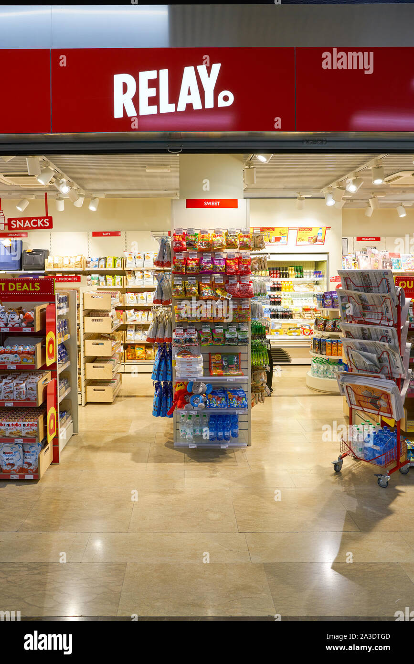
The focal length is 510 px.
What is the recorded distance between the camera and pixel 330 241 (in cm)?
1113

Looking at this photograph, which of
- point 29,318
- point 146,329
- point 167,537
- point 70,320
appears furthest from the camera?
point 146,329

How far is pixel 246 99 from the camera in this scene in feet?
9.93

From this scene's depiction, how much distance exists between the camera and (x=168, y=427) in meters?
6.43

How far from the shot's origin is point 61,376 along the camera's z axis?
19.2ft

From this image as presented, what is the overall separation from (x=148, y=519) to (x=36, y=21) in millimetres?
3524

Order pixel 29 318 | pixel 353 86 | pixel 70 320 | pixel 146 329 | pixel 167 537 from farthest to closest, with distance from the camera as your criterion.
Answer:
pixel 146 329
pixel 70 320
pixel 29 318
pixel 167 537
pixel 353 86

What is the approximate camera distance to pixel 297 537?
3.59m

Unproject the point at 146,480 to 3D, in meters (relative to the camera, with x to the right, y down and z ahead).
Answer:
(-0.56, 1.38, 4.67)

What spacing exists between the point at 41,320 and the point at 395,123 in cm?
355

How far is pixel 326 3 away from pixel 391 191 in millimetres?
7349

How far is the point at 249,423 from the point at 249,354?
0.77 meters

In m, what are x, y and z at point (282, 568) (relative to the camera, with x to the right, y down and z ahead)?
(0.47, 1.49, 3.18)

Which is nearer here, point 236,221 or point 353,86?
point 353,86

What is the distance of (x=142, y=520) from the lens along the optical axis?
386 cm

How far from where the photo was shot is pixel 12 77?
3.01 metres

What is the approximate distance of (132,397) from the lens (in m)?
8.12

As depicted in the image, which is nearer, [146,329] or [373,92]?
[373,92]

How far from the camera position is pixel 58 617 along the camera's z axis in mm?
2693

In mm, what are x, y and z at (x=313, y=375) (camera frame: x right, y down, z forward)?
(1821, 750, 8680)

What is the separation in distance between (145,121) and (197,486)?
307 centimetres

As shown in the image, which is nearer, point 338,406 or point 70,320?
point 70,320

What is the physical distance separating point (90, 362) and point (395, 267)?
23.4 feet
